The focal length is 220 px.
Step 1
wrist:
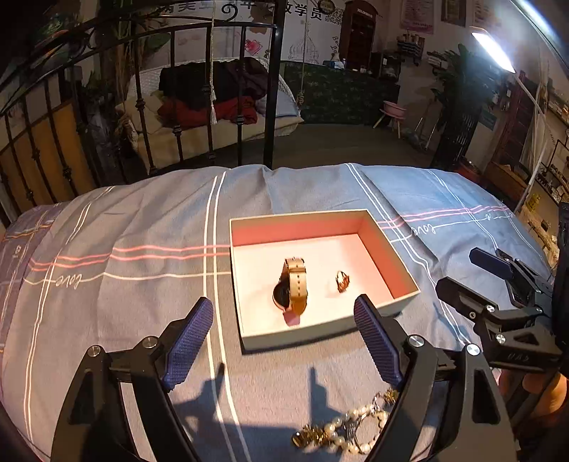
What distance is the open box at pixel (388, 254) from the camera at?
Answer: approx. 265 mm
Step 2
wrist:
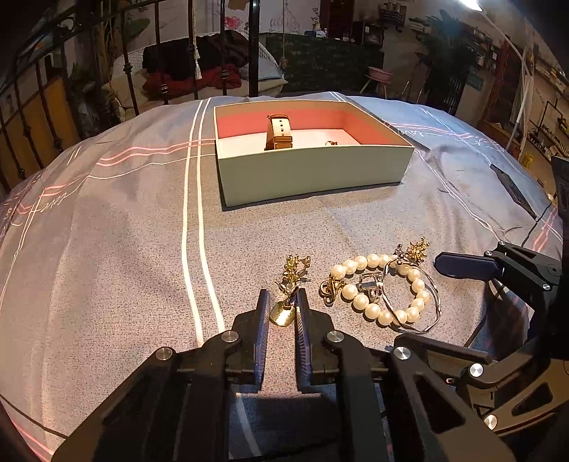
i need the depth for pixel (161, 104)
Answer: approx. 892 mm
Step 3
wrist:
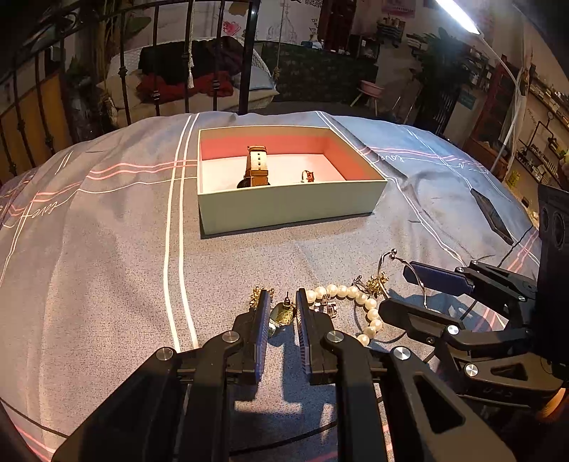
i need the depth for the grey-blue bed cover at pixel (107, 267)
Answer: approx. 145 mm
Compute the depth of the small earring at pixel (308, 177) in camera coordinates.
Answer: approx. 258 mm
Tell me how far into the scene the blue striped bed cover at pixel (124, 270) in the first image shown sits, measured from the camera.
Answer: approx. 232 mm
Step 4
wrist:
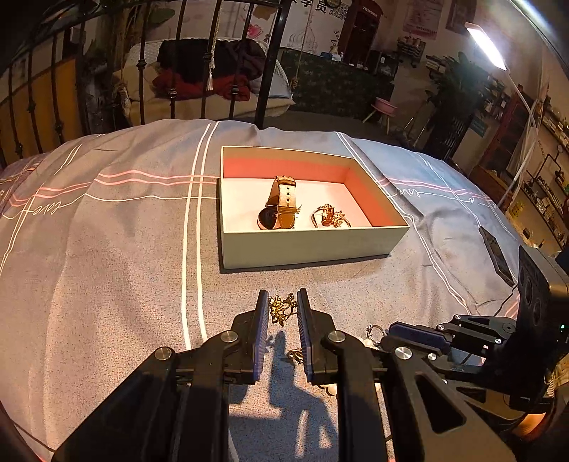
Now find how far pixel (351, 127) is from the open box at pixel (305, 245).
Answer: approx. 2570 mm
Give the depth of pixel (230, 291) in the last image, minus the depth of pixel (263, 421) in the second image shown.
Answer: 99 mm
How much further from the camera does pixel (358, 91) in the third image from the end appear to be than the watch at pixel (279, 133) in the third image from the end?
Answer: approx. 2171 mm
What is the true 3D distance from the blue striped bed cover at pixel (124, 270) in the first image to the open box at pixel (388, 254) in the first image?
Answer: approx. 352 mm
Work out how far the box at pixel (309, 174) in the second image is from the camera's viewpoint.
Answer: approx. 180 mm
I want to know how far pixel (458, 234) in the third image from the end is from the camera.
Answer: approx. 163 mm
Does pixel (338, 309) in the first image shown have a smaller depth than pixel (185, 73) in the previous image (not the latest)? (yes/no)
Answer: yes
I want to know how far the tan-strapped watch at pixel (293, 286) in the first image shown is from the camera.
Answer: approx. 205 mm
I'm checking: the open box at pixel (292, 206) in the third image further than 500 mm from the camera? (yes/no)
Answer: no
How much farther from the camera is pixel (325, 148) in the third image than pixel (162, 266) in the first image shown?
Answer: 76 mm
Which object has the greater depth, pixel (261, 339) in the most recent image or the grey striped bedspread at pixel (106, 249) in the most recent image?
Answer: the grey striped bedspread at pixel (106, 249) in the most recent image
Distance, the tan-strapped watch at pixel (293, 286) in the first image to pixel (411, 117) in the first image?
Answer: approx. 3292 mm
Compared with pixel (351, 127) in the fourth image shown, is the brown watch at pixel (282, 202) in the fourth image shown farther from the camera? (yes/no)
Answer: no
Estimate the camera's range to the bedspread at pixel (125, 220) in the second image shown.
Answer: approx. 157 mm
